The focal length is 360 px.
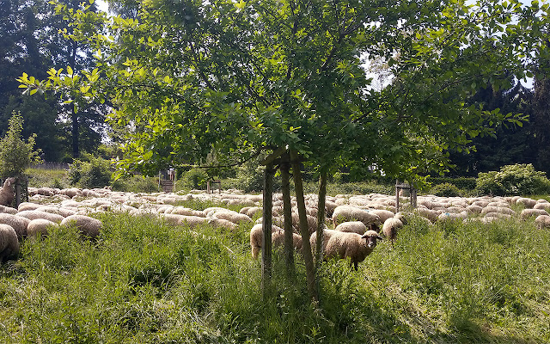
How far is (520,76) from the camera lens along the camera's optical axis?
3.41m

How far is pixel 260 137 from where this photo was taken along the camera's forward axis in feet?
11.3

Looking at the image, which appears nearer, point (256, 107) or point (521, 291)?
point (256, 107)

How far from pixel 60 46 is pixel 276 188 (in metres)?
49.1

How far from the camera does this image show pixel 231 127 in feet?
12.0

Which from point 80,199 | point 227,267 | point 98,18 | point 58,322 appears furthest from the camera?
point 80,199

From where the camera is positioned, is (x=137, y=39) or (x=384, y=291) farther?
(x=384, y=291)

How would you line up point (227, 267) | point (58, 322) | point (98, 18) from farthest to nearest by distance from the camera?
point (227, 267)
point (98, 18)
point (58, 322)

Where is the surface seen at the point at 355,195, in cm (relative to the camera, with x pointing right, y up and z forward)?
(503, -148, 2225)

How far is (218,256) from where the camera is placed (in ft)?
19.3

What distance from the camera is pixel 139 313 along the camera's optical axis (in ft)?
14.7

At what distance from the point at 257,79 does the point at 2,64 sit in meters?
57.3

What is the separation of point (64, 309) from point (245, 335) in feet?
6.79

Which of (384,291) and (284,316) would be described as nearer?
(284,316)

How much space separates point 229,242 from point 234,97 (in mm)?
4031

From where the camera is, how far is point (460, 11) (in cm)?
372

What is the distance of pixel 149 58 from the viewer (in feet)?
15.5

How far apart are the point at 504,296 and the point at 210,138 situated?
5.36 m

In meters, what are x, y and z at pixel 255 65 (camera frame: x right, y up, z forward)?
(-0.27, 1.50, 5.01)

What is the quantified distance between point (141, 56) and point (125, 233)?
3845mm

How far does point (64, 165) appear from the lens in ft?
132

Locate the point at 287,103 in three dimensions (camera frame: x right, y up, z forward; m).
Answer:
(0.16, 0.87, 4.52)

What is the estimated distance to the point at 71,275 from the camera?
527cm
